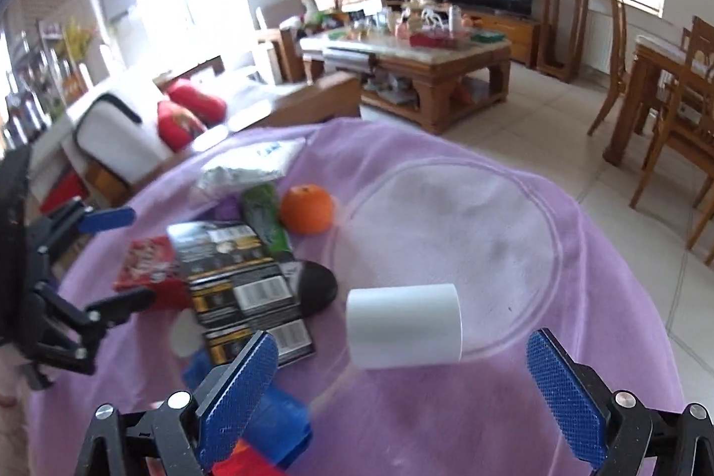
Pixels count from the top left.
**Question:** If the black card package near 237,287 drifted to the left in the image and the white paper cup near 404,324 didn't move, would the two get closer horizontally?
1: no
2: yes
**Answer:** 1

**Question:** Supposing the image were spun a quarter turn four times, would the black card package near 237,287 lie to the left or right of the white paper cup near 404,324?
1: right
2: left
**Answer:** 2

